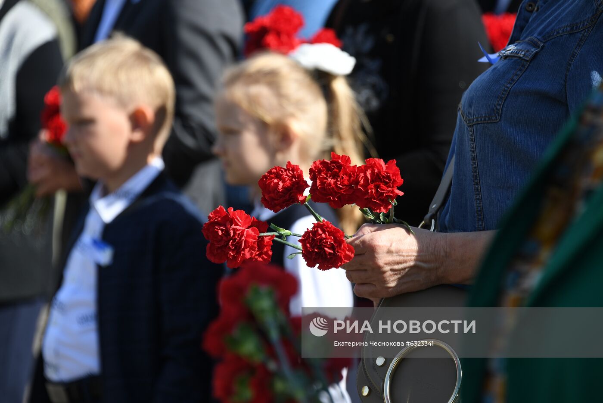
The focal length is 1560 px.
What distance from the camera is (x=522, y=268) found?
4.78 ft

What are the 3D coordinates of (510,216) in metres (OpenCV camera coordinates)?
(0.19, 0.01, 1.43)

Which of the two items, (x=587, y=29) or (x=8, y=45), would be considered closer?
(x=587, y=29)

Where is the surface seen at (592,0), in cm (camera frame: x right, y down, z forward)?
(53, -36, 281)

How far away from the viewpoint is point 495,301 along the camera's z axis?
1474 millimetres

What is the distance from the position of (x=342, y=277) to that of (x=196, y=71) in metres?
2.21

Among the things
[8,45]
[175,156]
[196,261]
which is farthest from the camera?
[8,45]

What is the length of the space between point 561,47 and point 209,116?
388cm

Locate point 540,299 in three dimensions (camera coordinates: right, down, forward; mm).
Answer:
(210, 86, 1367)

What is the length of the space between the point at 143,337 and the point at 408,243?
99.1 inches

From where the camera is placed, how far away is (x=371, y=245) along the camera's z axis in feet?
9.11

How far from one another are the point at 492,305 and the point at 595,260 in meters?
0.17

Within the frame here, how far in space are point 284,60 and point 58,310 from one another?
1.22 meters

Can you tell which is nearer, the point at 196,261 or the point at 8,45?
the point at 196,261

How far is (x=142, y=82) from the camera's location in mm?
6070

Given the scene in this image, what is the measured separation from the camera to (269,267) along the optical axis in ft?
7.52

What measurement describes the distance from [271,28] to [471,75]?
1.53 meters

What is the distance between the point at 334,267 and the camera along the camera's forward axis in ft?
8.74

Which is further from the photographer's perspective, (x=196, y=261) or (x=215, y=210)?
(x=196, y=261)

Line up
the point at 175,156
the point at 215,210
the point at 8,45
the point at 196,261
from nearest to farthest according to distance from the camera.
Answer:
the point at 215,210
the point at 196,261
the point at 175,156
the point at 8,45

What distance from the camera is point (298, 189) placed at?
274cm

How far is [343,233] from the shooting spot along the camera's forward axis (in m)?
2.72

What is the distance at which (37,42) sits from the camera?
7637mm
